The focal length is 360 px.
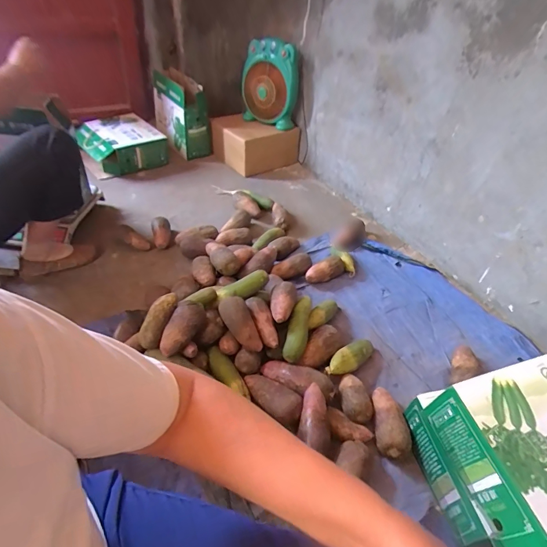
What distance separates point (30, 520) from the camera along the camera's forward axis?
0.205 metres

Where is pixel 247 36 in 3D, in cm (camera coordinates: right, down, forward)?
(-13.7, -123.4, 189.2)

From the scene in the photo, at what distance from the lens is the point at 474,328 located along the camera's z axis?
1.141 m

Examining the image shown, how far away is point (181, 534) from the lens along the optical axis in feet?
1.277

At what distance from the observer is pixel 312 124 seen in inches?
68.82

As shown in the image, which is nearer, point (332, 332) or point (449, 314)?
point (332, 332)

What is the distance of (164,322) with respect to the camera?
2.852 feet

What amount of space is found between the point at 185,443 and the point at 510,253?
3.804 feet

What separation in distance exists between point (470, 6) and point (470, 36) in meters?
0.072

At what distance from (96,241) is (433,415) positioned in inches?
44.90

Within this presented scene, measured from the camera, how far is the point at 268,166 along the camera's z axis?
1.900 meters

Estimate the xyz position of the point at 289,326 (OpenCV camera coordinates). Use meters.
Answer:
(0.042, 0.140, 0.959)

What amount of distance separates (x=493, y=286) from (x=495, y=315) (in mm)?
105

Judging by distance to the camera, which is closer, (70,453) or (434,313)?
(70,453)

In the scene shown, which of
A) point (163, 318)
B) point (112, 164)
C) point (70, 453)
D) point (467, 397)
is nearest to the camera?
point (70, 453)

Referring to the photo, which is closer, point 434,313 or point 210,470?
point 210,470

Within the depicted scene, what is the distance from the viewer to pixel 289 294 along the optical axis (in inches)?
39.86

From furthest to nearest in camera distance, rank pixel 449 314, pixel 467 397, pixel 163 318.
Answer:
pixel 449 314 → pixel 163 318 → pixel 467 397

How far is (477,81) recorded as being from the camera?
3.429 feet

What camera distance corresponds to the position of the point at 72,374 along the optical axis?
223mm

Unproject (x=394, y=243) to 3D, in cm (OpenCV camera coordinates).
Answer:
(49.6, -12.2, 148.1)

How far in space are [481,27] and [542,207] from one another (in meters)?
0.519

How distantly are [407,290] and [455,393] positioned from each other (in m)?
0.618
